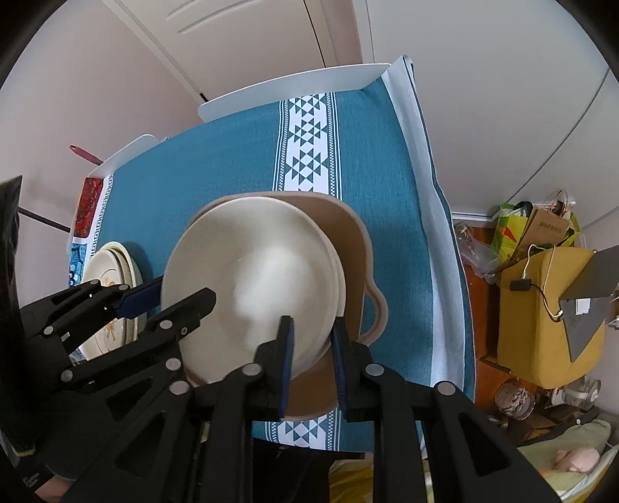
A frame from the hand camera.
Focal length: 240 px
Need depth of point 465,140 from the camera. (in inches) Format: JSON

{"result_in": 17}

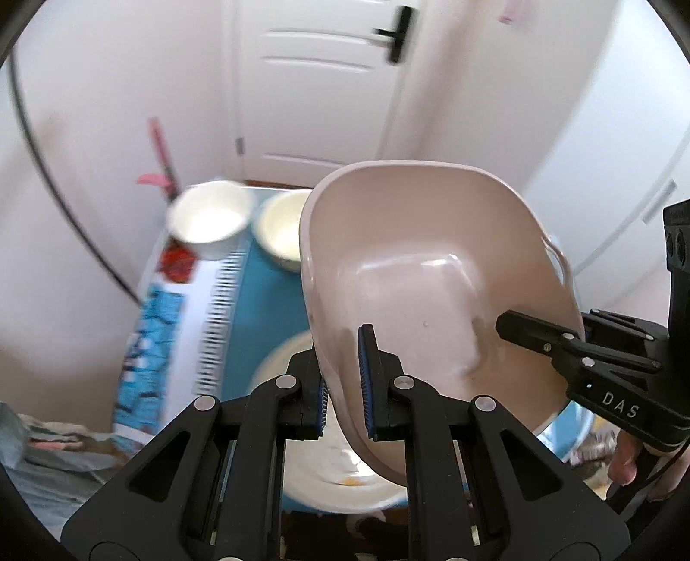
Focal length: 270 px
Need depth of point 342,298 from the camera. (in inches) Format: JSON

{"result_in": 7}

